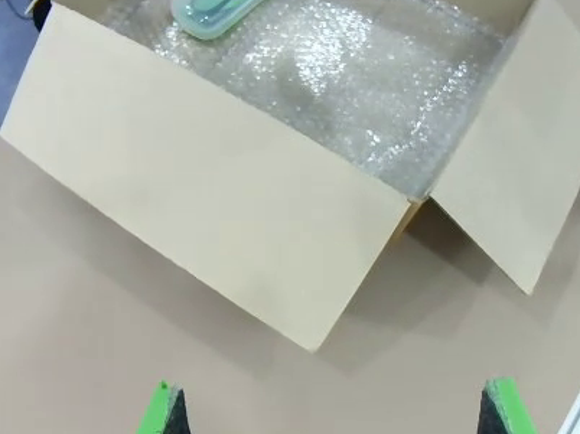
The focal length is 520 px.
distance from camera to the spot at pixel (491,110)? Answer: 34.9 centimetres.
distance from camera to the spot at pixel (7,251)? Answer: 43.0 centimetres.
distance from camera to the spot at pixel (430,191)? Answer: 32.6 centimetres.
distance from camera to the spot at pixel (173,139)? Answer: 37.0 centimetres.
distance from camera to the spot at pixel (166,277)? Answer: 42.3 centimetres.
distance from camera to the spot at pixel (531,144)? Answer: 36.4 centimetres.
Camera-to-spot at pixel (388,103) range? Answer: 45.8 centimetres.
